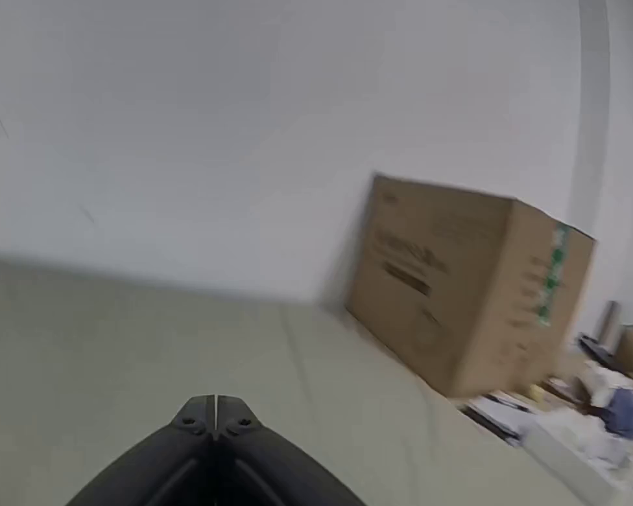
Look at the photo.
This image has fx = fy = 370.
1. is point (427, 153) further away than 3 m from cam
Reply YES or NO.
NO
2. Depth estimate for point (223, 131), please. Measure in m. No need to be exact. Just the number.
1.06
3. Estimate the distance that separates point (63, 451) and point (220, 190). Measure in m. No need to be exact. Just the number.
0.88
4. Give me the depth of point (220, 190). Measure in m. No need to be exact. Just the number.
1.10
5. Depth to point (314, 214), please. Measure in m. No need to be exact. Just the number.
1.26
